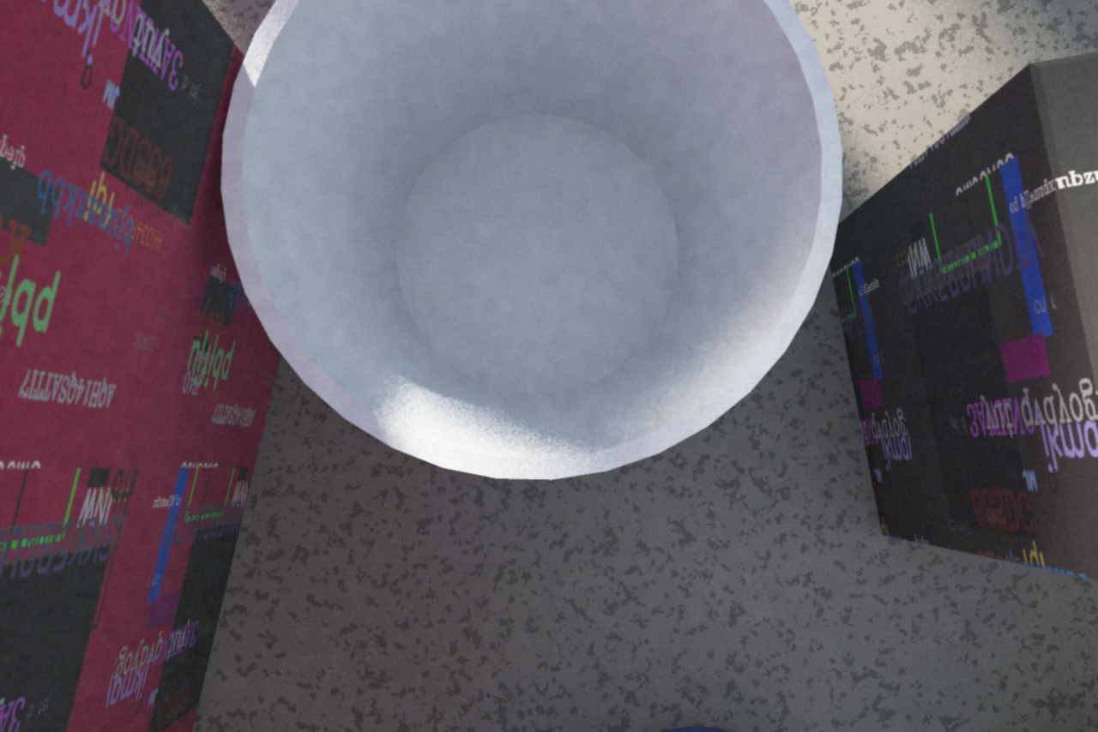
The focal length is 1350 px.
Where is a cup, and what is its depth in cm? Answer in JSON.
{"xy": [532, 216], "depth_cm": 27.7}
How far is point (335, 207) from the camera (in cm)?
23.9
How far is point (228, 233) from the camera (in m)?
0.20
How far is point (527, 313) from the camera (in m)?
0.28
